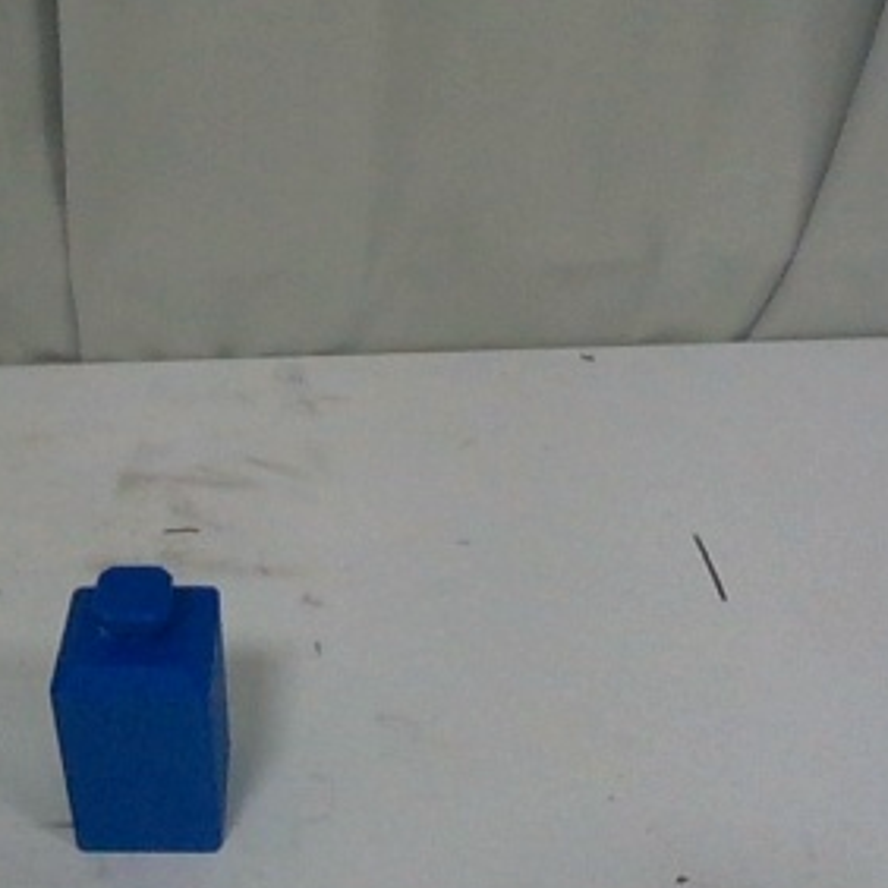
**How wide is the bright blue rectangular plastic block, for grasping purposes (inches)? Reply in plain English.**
In reality, the bright blue rectangular plastic block is 1.9 in wide.

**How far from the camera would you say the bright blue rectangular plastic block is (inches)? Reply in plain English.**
The bright blue rectangular plastic block sits 13.8 in from the camera.

